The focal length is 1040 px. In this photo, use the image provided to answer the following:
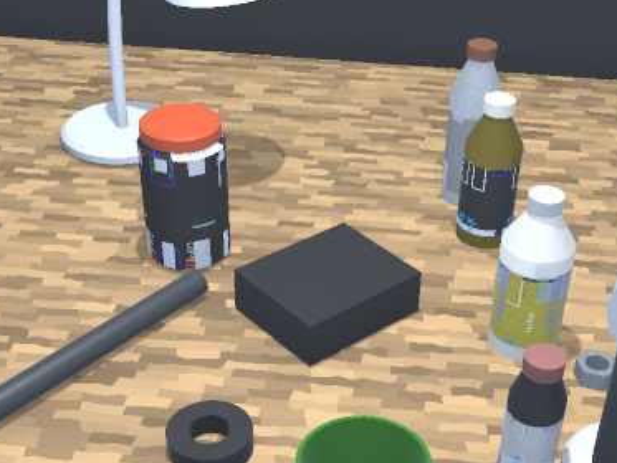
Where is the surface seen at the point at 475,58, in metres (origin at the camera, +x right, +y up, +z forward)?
(0.166, 0.171, 1.050)

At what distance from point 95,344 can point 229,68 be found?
0.617 metres

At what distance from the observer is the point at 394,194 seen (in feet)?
3.765

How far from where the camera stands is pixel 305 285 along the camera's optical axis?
92.5 centimetres

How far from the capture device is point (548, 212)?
33.15 inches

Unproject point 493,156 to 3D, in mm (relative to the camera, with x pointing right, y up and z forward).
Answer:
(177, 72, 1001)

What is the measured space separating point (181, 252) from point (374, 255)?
185 mm

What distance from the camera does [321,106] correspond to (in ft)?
4.350

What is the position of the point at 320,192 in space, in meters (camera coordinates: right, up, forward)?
(0.013, 0.042, 1.148)

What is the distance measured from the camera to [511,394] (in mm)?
739

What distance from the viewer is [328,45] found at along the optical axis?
4.710 ft

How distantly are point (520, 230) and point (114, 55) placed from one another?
0.537 meters

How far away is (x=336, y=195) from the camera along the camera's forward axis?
3.750 feet

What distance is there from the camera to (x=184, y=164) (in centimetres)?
95.1

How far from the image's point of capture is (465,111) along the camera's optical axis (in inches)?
42.10
